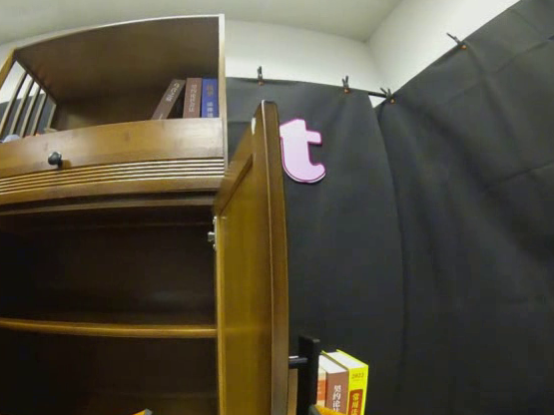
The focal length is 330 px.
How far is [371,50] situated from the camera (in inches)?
84.70

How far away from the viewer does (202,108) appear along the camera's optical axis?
810mm

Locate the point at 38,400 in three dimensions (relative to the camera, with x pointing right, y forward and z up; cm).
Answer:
(-59.8, 49.2, -53.4)

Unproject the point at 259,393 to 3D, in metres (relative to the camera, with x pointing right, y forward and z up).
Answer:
(-0.009, 0.199, -0.155)

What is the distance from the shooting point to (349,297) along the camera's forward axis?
102.8 centimetres

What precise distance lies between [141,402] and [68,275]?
1.442 ft

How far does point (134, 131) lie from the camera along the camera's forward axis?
1.704 feet

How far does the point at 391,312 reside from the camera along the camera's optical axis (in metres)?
1.027

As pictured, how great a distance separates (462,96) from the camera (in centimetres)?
91.8

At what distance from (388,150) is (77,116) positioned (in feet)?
3.916

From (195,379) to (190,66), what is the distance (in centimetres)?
102.6

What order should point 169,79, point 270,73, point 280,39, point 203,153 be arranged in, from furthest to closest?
point 280,39 → point 270,73 → point 169,79 → point 203,153

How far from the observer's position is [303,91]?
4.307 feet

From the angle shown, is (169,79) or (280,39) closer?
(169,79)

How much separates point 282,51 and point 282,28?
1.083 ft

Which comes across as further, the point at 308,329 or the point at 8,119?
the point at 308,329

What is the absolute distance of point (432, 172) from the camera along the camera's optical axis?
104.8 centimetres

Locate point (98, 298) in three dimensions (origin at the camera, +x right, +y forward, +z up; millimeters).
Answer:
(-469, 711, -261)

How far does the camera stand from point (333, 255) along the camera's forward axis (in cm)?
106.9

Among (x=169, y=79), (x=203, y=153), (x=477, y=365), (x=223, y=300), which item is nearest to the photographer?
(x=223, y=300)

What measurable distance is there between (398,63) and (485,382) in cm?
205.3

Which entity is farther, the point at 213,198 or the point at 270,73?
the point at 270,73

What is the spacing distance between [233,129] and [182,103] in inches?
14.13
